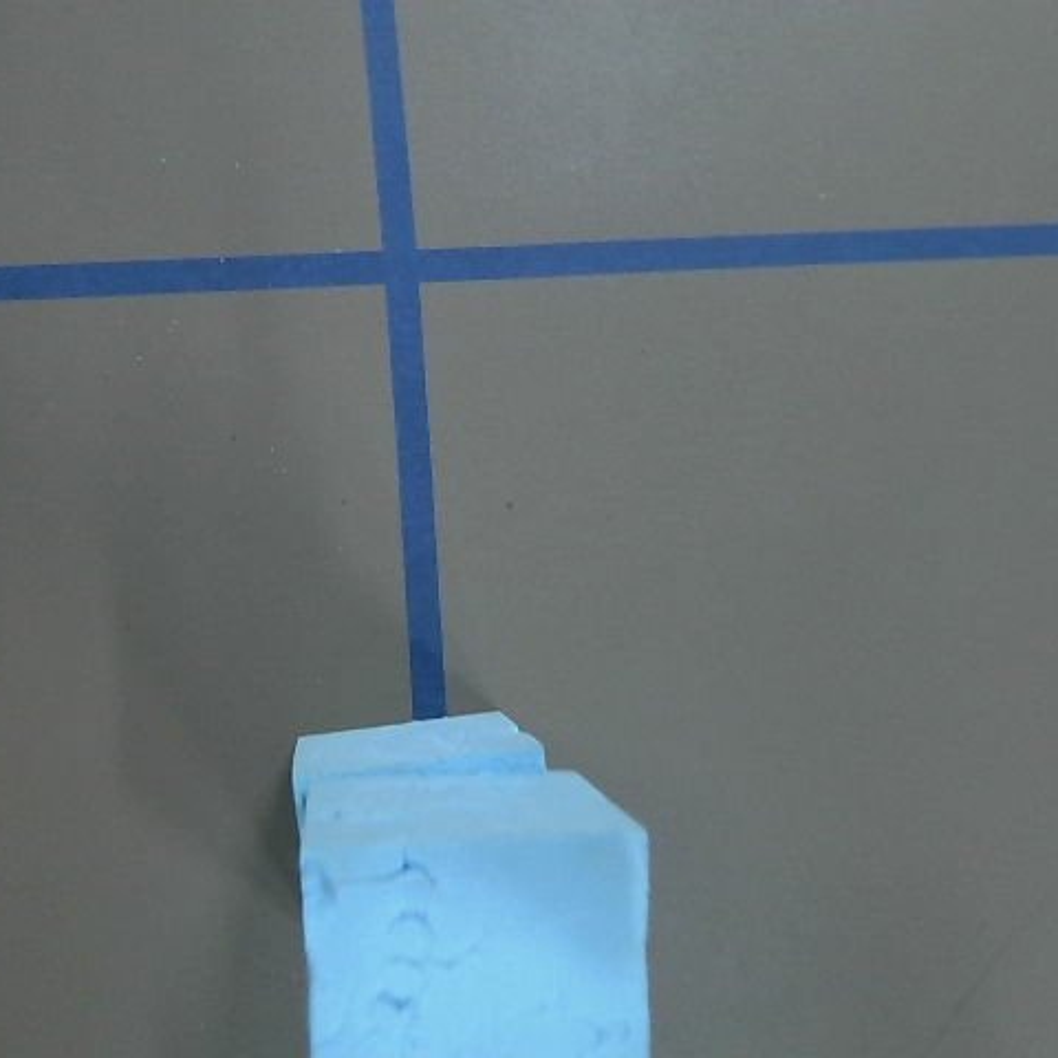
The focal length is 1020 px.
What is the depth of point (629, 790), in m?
0.30
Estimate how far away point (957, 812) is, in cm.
30.9
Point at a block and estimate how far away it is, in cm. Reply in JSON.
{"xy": [477, 902], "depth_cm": 17.9}
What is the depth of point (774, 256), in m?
0.31
